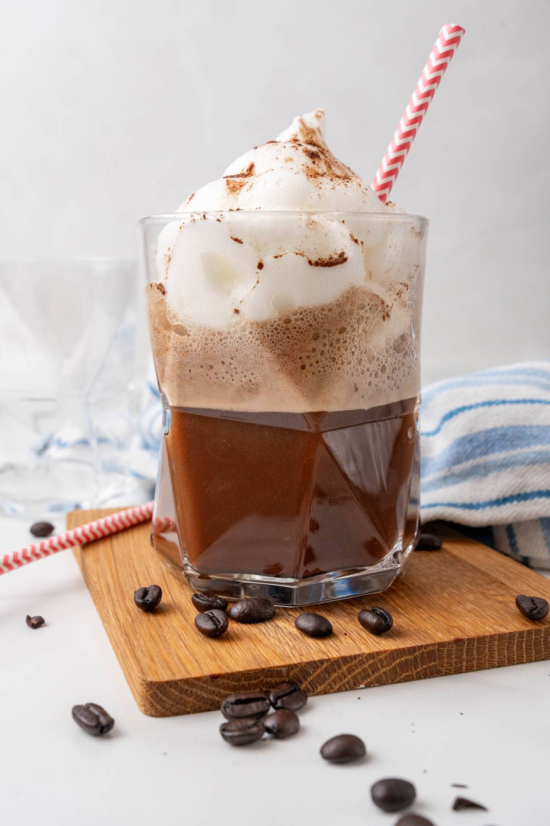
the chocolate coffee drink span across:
7.3 centimetres
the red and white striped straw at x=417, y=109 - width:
0.6 centimetres
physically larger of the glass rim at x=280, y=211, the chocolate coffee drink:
the chocolate coffee drink
